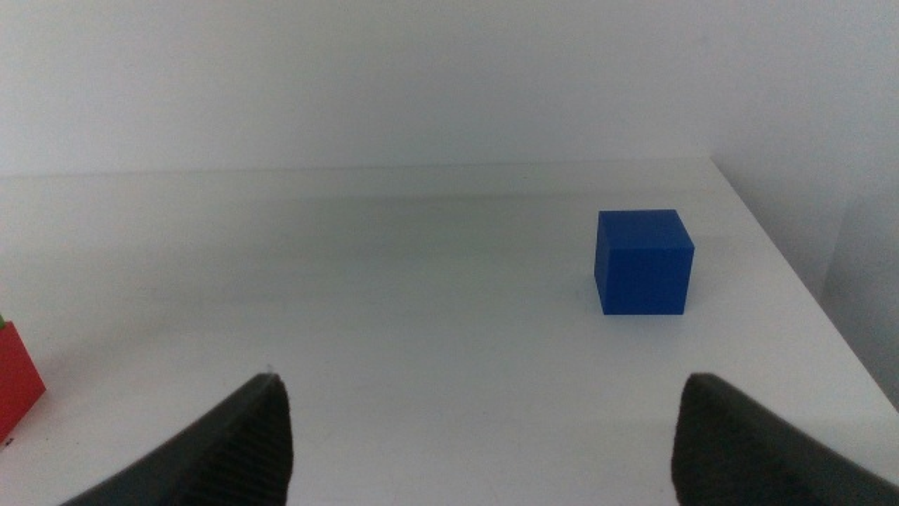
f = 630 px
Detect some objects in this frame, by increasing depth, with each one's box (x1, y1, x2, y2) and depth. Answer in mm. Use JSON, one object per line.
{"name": "red block", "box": [0, 322, 46, 443], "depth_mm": 354}
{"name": "blue cube", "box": [594, 209, 694, 315], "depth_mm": 389}

